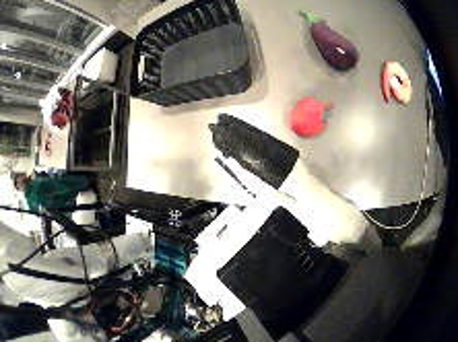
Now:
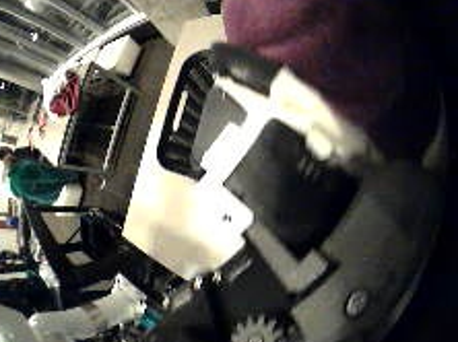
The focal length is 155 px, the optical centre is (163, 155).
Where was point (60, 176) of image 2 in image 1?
[73, 185]
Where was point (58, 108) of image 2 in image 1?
[58, 120]
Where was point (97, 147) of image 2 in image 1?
[101, 153]
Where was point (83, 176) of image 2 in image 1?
[94, 181]
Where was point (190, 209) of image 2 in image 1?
[169, 134]
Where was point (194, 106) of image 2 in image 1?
[153, 64]
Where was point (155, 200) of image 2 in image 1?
[145, 143]
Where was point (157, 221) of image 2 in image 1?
[150, 157]
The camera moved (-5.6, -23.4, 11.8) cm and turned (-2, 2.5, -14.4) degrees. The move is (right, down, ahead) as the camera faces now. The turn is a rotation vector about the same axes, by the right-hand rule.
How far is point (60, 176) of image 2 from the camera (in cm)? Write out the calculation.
Match in image 1: (73, 185)
Lens distortion: too large to triangulate
Estimated depth ≈ 167.8 cm
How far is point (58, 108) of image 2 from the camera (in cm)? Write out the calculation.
Match in image 1: (58, 120)
Lens distortion: too large to triangulate
Estimated depth ≈ 113.4 cm
